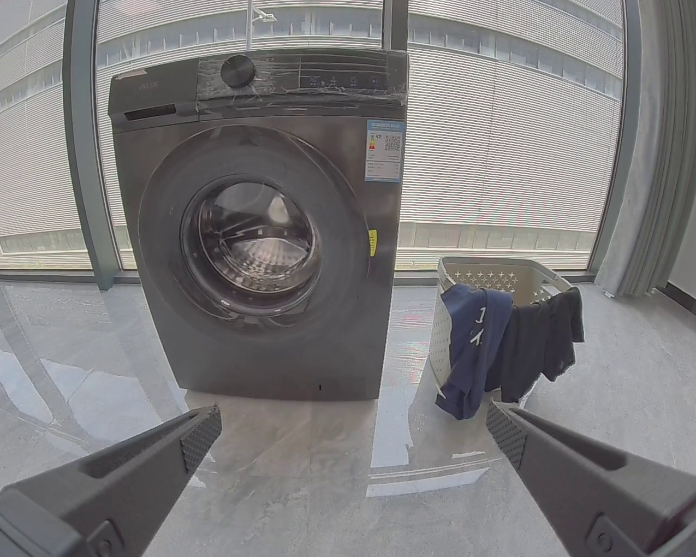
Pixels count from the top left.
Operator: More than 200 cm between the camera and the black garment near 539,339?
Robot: No.
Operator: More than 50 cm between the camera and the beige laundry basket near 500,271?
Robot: Yes.
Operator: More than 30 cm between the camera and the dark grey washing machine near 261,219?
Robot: Yes.
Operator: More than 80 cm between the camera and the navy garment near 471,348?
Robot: No.
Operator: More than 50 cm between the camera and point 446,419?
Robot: Yes.
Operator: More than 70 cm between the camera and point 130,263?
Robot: Yes.
